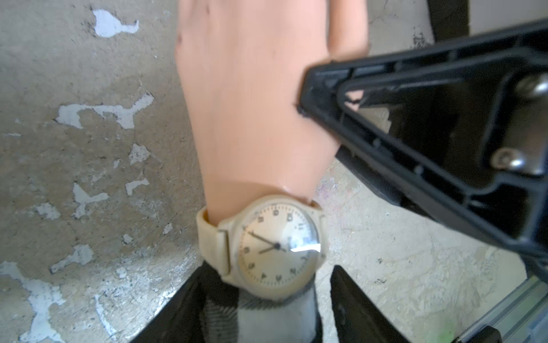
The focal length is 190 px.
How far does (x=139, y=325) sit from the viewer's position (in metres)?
0.141

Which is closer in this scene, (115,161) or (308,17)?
(308,17)

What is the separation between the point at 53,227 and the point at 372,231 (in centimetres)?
28.5

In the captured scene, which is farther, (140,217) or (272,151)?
(140,217)

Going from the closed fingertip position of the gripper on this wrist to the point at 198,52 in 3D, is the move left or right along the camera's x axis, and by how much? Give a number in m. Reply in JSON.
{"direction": "left", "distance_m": 0.030}

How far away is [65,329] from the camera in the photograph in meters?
0.127

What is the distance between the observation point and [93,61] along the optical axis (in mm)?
146

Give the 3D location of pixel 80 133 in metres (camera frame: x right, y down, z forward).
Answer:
(-0.139, -0.024, 0.139)

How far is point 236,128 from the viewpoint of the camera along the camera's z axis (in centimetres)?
7.5

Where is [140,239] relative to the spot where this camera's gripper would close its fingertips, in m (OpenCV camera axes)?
(-0.100, 0.000, 0.051)

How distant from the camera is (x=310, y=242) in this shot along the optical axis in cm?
7.4

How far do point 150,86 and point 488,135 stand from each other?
0.664 feet

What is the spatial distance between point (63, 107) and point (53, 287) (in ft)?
0.379

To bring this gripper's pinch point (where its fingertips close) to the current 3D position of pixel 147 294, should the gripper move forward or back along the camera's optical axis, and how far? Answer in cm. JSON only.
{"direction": "forward", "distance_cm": 4.9}

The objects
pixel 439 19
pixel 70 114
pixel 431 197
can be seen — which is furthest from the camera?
pixel 439 19

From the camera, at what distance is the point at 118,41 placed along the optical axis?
0.153 metres

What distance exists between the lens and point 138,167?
150 mm

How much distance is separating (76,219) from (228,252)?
136 mm

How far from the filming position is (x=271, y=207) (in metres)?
0.071

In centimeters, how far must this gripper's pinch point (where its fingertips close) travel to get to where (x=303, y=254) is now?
3.2

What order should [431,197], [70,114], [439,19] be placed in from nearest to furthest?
[431,197] → [70,114] → [439,19]

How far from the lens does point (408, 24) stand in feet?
0.929

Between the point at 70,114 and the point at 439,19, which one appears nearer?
the point at 70,114

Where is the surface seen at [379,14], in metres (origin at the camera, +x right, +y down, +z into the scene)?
(0.147, -0.198, 0.262)

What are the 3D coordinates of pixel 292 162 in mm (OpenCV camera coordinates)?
(8, -2, 76)

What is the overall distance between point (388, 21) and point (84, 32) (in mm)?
344

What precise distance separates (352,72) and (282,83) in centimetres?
2.5
